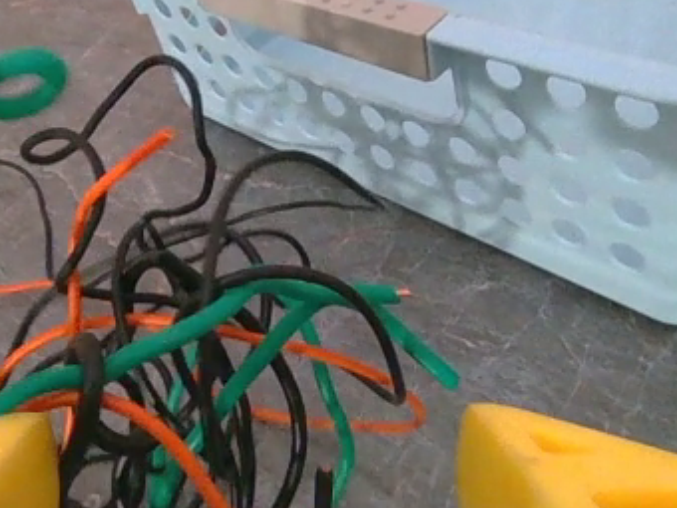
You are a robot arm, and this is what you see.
> Find the left/right offset of the blue basket @ <443, 60> relative to the tips of the gripper. I need it in m. No need to be exact.
right: 0.04
> Is the gripper going to be short of the blue basket @ <443, 60> even after moving 0.04 m in the direction it points?
Yes
> Using the camera on the wrist, should the hand be nudged up or down to point right at the blue basket @ <443, 60>?
up
